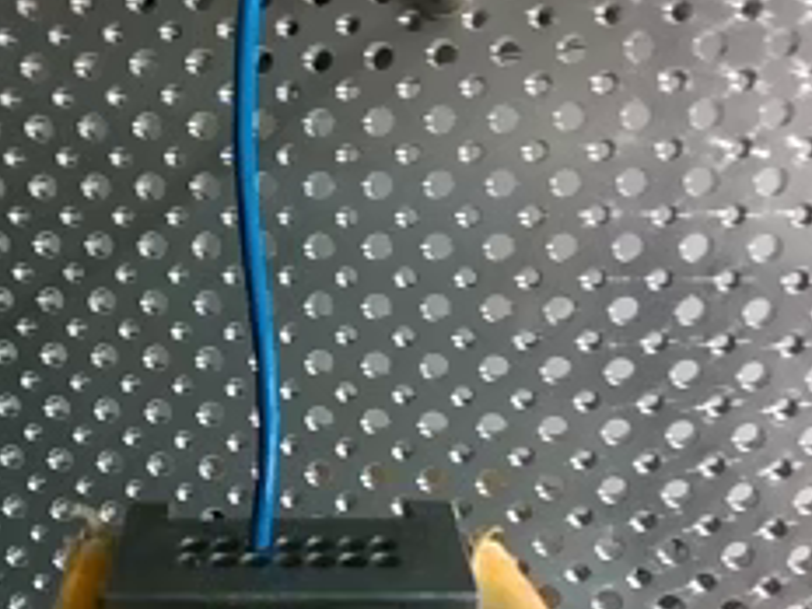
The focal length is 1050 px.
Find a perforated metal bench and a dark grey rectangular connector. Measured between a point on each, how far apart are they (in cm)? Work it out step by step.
Perforated metal bench: at (663, 337), depth ≈ 34.3 cm
Dark grey rectangular connector: at (288, 572), depth ≈ 11.8 cm
Gap across the image ≈ 13.4 cm
Depth gap = 34.3 − 11.8 = 22.5 cm
Total distance = √(gap across the image² + depth gap²) = √(13.4² + 22.5²) = 26.2 cm
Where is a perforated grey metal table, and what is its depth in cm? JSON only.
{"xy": [747, 421], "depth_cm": 34.1}
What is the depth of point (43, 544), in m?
0.41
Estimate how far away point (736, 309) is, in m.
0.33
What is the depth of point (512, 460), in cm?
36.3
